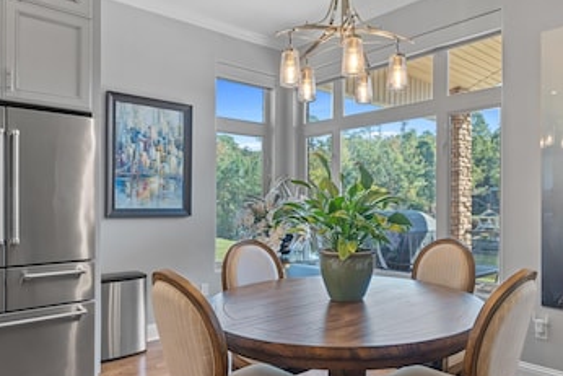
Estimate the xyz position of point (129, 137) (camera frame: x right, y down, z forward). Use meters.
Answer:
(-1.22, -0.41, 4.17)

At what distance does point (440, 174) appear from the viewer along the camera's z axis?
3.73 m

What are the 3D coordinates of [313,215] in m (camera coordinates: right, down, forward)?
(0.15, 0.13, 2.20)

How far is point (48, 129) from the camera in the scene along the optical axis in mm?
2927

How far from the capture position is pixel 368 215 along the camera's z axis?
2.17 meters

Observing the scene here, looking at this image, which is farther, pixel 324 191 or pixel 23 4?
pixel 23 4

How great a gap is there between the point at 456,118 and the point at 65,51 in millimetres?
2715

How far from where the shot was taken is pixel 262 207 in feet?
15.0

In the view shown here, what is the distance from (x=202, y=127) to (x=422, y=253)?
8.33 ft

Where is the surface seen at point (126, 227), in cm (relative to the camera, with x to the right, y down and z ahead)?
(-125, 33, 415)

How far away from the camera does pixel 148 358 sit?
12.6ft

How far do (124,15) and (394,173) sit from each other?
261 cm

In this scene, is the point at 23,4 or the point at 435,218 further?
the point at 435,218

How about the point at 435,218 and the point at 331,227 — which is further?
the point at 435,218

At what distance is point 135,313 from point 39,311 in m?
1.09

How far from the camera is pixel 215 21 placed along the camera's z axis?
15.3 ft

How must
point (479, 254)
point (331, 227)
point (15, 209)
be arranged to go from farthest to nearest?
point (479, 254)
point (15, 209)
point (331, 227)

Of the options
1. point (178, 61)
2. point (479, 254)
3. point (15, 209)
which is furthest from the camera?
point (178, 61)

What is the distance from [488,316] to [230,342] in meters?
0.87

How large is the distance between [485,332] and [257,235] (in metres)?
3.30

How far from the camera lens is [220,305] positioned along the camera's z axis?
7.06 feet

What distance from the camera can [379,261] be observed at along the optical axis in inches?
170

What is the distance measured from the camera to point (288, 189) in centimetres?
494
